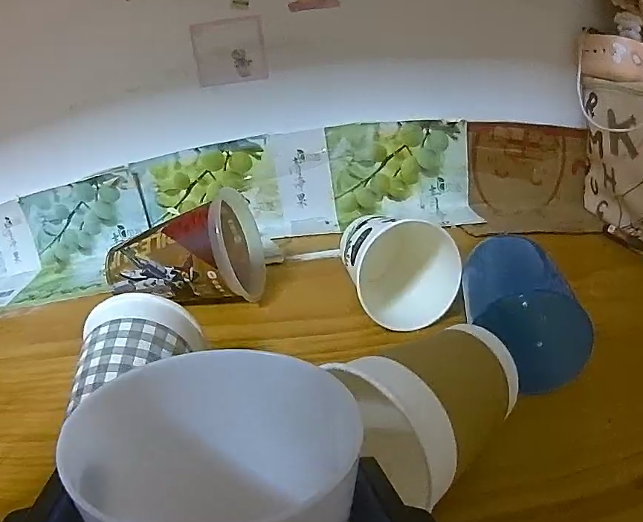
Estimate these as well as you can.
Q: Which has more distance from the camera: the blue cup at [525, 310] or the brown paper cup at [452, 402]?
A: The blue cup.
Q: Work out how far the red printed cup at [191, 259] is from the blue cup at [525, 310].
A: Approximately 22.0 cm.
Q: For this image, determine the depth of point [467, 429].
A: Approximately 15.1 cm.
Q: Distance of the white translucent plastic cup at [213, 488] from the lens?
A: Approximately 11.9 cm.
